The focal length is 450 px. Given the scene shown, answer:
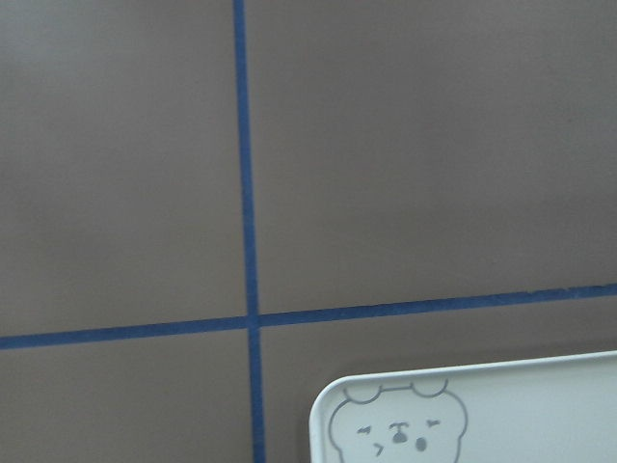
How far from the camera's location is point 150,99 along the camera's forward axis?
38.5cm

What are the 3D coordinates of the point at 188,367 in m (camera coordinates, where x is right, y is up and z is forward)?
(-0.097, -0.108, 0.360)

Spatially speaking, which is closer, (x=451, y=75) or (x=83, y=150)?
(x=83, y=150)

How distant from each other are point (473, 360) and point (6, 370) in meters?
0.377

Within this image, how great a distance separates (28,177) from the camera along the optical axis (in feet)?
1.222

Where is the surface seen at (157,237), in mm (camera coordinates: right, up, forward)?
(-125, -3, 372)

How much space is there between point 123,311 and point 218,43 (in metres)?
0.242

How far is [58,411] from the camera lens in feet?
1.152

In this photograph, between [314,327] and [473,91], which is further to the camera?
[473,91]

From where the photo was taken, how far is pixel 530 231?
0.389 m

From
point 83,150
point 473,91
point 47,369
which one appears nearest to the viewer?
point 47,369

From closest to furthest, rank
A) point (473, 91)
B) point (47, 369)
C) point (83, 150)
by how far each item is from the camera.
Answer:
point (47, 369) → point (83, 150) → point (473, 91)

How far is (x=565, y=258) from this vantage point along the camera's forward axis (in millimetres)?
388

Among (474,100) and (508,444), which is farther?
(474,100)

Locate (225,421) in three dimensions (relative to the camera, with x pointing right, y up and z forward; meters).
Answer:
(-0.067, -0.149, 0.356)

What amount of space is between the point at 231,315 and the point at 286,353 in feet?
0.178

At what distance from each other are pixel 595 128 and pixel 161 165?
386 millimetres

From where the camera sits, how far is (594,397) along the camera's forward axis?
1.220ft

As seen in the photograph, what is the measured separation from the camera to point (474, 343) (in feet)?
1.229

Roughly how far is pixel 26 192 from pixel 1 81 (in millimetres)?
100

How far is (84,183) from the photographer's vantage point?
374 millimetres

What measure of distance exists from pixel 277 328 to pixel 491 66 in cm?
30.1

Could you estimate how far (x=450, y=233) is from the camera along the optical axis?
385 millimetres
